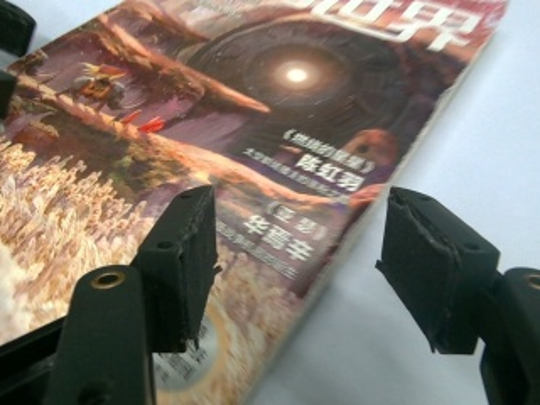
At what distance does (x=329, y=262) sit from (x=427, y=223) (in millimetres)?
38

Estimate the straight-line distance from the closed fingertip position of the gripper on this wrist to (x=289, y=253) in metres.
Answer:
0.010

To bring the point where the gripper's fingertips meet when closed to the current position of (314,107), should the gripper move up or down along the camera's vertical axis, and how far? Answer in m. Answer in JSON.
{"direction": "up", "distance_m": 0.046}

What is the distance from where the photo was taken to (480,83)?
177 millimetres

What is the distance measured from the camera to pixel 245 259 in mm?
115

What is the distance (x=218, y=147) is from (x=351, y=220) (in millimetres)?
59

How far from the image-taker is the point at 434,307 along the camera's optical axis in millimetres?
75

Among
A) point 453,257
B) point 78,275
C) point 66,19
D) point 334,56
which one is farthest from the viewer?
point 66,19

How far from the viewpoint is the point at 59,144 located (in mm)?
146

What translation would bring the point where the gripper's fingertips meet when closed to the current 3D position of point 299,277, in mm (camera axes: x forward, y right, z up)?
(-3, 0, -16)

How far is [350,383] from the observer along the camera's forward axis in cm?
10.4

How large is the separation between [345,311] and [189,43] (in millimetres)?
147

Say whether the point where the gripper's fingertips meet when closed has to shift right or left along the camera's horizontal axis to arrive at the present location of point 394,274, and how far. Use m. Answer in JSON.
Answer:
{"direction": "right", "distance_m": 0.022}

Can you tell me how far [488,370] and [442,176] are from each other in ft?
0.306

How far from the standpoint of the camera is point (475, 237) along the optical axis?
7.3 centimetres

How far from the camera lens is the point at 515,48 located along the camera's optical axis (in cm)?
19.3

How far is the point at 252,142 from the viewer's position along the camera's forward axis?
144mm

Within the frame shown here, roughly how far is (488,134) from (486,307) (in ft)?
0.380

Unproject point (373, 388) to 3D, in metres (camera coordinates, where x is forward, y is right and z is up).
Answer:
(0.103, 0.029, -0.053)

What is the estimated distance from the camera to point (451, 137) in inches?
6.17

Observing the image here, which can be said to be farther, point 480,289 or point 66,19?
point 66,19

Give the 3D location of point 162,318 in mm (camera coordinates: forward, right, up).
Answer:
(72, -21, -23)

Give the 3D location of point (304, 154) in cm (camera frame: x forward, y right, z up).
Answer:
(13.8, 1.3, 1.8)

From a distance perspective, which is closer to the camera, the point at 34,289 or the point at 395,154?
the point at 34,289

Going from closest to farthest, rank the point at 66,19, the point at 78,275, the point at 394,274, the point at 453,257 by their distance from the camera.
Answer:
the point at 453,257, the point at 394,274, the point at 78,275, the point at 66,19

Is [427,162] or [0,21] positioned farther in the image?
[0,21]

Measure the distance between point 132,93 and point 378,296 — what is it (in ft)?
0.432
